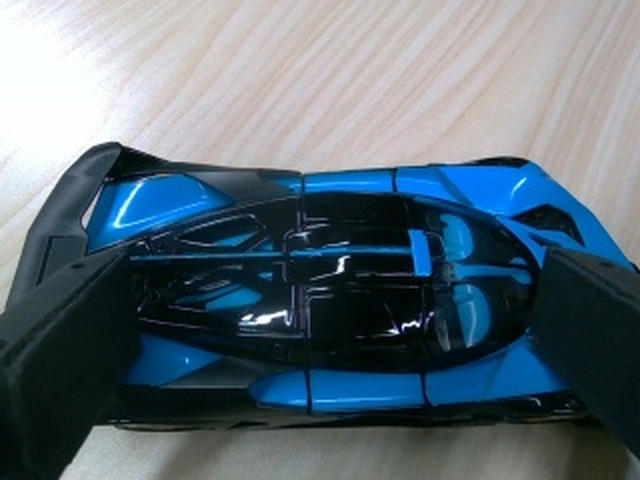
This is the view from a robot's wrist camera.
Q: What's the distance to the blue toy car at pixel (349,291) from the camera position?
A: 9.4 cm.
Q: Which is the far one, the surface at (107,317) or the surface at (243,423)?
A: The surface at (243,423).
Q: If I'm looking through this camera, how far away is the surface at (479,461)?
A: 10.8 cm.
Q: what is distance between the blue toy car at pixel (349,291) and the surface at (479,461)
A: 5.6 cm.
